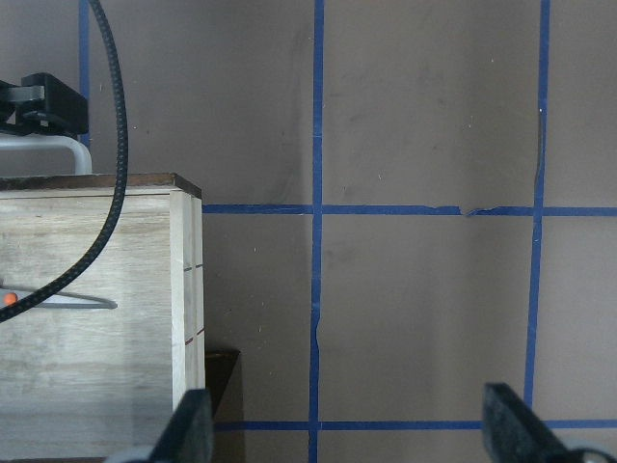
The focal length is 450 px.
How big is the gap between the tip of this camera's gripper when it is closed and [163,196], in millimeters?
222

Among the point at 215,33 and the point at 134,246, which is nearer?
the point at 134,246

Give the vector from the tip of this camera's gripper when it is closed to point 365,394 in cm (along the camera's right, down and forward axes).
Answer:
(4.9, 11.9, 33.2)

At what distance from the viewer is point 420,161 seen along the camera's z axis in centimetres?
47.4

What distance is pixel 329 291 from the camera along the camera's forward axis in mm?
483

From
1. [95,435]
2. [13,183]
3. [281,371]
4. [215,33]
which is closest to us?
[13,183]

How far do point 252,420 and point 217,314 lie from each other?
123 mm

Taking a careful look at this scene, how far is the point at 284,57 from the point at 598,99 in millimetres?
334

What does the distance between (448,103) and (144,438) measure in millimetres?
425

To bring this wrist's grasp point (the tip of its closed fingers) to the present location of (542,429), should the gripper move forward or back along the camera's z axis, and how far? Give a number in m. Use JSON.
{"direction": "back", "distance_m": 0.046}

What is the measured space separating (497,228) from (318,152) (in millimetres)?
209

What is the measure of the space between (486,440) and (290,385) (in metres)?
0.370

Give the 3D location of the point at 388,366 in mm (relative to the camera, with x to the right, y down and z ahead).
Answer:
(86, 146, 490)

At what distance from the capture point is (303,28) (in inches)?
18.13

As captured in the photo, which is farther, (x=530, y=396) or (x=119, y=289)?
(x=530, y=396)

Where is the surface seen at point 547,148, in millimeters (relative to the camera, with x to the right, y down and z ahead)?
(252, -90, 475)

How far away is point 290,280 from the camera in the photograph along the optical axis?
1.579ft

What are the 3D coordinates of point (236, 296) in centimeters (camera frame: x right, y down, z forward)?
(-7.9, 6.8, 48.2)

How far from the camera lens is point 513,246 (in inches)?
19.00

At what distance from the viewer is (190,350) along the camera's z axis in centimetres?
32.7

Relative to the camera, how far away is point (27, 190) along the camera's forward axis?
29.8cm

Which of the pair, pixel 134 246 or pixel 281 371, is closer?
pixel 134 246

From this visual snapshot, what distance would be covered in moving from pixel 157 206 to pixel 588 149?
17.31 inches

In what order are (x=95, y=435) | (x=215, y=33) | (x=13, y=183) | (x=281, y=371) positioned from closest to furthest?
(x=13, y=183)
(x=95, y=435)
(x=215, y=33)
(x=281, y=371)

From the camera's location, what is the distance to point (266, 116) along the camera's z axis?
18.39 inches

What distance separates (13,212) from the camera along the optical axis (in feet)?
1.143

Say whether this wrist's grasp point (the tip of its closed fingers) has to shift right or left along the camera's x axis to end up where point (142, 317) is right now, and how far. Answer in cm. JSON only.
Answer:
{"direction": "left", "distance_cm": 14.7}
